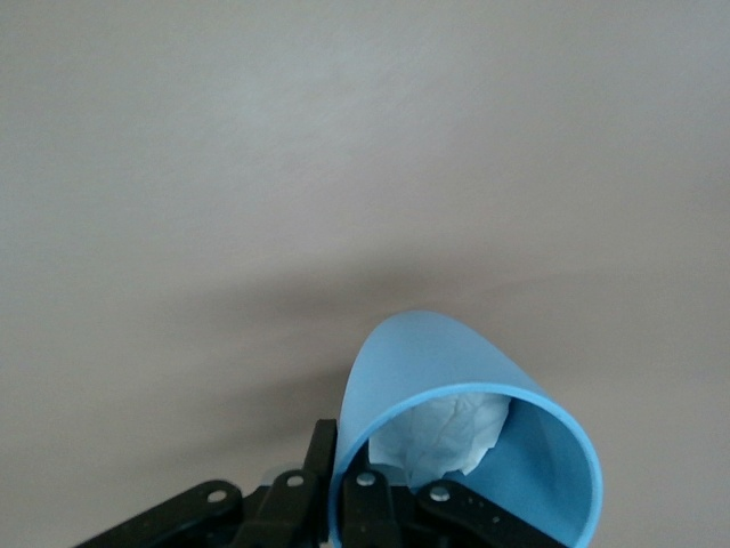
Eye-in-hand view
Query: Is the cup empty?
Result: No, there is a crumpled white tissue or paper inside it.
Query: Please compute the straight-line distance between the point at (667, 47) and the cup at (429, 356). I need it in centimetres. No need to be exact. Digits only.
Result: 24
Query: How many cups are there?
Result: Just one.
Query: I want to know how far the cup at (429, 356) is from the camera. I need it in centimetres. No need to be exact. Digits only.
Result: 16
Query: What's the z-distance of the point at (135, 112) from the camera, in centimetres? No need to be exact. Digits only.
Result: 24
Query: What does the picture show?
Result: A black gripper holds a tilted light blue cup with crumpled white material inside, against a plain greyish surface.
